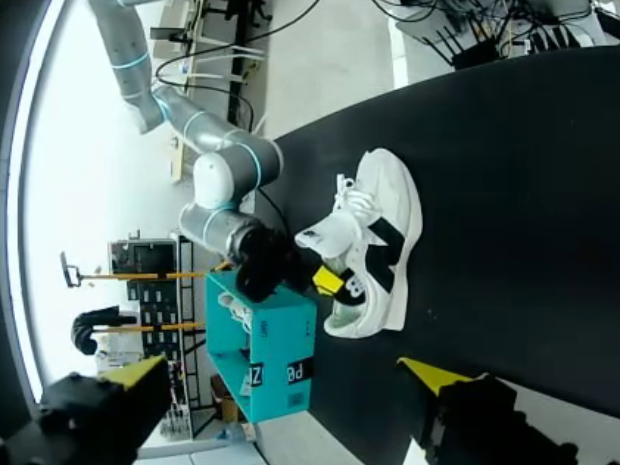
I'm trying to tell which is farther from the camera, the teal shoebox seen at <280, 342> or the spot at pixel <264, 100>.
spot at pixel <264, 100>
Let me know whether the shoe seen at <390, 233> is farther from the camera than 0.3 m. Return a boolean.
True
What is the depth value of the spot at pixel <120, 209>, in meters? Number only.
2.83
